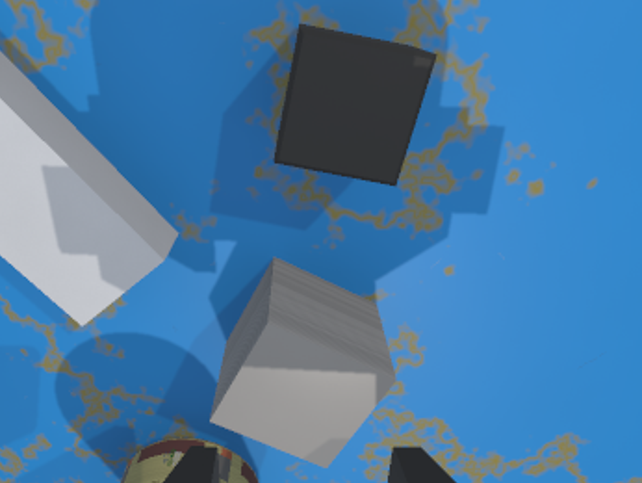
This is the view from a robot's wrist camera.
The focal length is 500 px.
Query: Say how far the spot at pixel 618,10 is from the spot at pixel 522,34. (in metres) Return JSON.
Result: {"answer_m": 0.027}
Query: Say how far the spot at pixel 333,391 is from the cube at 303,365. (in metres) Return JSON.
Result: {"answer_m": 0.014}
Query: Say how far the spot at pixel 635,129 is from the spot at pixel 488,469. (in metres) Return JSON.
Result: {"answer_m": 0.155}
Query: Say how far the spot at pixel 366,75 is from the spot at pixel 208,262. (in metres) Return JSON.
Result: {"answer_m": 0.093}
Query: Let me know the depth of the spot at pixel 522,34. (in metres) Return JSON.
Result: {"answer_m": 0.161}
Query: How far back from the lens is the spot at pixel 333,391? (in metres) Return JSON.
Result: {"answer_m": 0.158}
